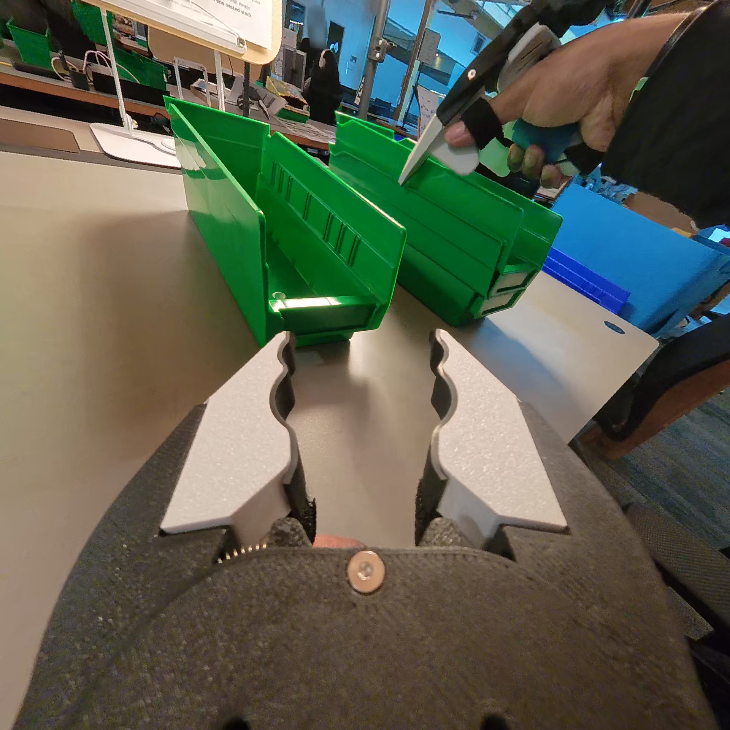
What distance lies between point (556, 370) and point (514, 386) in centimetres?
8.6

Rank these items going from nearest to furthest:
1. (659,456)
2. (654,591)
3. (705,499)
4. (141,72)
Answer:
(654,591), (141,72), (705,499), (659,456)

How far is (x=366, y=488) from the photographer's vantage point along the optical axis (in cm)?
17.7

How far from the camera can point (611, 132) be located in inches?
9.49

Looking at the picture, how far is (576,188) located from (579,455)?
133.2cm

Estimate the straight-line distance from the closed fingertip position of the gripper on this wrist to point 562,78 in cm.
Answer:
26.2

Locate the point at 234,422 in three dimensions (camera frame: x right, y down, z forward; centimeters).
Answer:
(-3.6, 1.6, 8.4)

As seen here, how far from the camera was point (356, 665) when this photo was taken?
1.61 inches

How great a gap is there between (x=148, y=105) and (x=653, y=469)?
3.012m

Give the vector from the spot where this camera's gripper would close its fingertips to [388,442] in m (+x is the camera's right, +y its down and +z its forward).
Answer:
(0.015, 0.068, 0.052)

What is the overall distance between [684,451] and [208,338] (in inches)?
109.99

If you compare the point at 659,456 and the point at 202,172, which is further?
the point at 659,456

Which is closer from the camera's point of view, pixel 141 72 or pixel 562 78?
pixel 562 78

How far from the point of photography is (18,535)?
0.393 feet

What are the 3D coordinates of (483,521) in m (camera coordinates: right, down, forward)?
(0.024, 0.032, 0.063)

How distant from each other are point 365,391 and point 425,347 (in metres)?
0.099

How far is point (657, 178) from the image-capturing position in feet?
0.757

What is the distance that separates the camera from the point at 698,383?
1182 mm

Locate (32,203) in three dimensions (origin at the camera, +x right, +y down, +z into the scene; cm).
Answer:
(-30.5, -14.8, 28.1)

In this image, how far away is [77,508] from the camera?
131mm

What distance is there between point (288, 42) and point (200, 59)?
262.0 cm

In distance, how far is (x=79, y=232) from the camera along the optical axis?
27.1 cm

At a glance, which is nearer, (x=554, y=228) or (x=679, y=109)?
(x=679, y=109)

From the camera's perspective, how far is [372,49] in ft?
2.139

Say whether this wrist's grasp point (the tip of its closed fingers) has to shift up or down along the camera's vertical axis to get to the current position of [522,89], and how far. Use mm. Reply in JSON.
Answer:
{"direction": "up", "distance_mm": 206}

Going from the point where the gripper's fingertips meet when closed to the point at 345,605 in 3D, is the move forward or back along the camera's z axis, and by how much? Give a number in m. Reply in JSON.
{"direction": "back", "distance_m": 0.106}

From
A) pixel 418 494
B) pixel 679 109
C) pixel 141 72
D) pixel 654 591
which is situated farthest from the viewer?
pixel 141 72
